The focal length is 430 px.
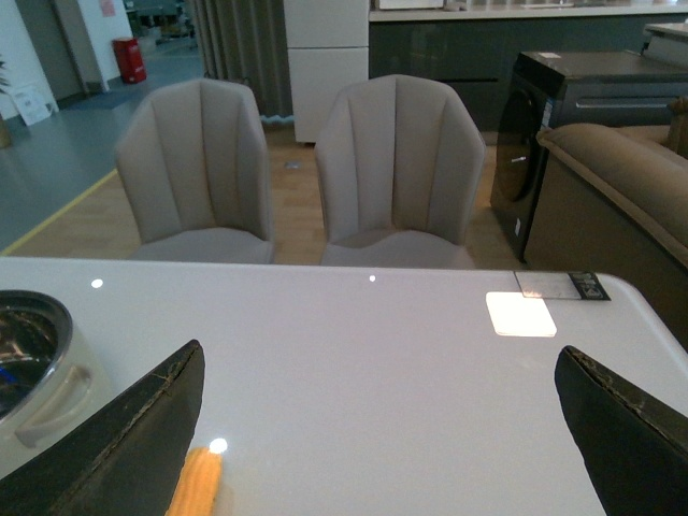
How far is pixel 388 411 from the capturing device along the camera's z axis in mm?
519

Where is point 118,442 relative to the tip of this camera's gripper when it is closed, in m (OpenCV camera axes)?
(-0.044, 0.006, -0.032)

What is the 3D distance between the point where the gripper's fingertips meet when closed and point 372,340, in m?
0.54

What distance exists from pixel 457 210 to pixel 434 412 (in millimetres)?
822

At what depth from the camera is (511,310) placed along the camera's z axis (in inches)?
26.61

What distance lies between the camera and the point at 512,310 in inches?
26.61

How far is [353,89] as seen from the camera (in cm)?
115.4

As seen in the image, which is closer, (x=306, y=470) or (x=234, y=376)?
(x=306, y=470)

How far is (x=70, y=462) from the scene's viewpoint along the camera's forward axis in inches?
2.50

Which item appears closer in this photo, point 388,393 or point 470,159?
point 388,393

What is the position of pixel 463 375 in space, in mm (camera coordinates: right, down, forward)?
(159, 149, 567)

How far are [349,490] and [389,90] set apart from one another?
1.02 metres

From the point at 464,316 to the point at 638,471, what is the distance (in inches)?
23.84

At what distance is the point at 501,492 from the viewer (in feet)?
1.41

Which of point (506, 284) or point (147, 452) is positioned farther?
point (506, 284)

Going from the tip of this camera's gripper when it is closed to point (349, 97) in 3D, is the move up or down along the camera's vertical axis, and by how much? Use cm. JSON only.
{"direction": "up", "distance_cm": 47.2}

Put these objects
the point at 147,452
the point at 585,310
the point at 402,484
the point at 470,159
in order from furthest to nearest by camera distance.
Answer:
the point at 470,159 → the point at 585,310 → the point at 402,484 → the point at 147,452

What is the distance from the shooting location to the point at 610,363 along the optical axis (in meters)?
0.58

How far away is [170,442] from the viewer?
83mm

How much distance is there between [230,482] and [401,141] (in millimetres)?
1001

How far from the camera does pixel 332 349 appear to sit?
613 millimetres

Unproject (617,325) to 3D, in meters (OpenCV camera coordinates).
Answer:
(0.414, 0.094, 0.642)

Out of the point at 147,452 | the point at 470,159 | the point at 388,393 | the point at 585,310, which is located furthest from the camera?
the point at 470,159

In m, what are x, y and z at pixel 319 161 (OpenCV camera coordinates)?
(-0.068, -0.281, 1.185)

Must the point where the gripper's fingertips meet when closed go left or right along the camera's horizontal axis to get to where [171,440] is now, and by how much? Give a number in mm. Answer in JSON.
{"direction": "left", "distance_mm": 42}

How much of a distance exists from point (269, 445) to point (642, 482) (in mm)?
451
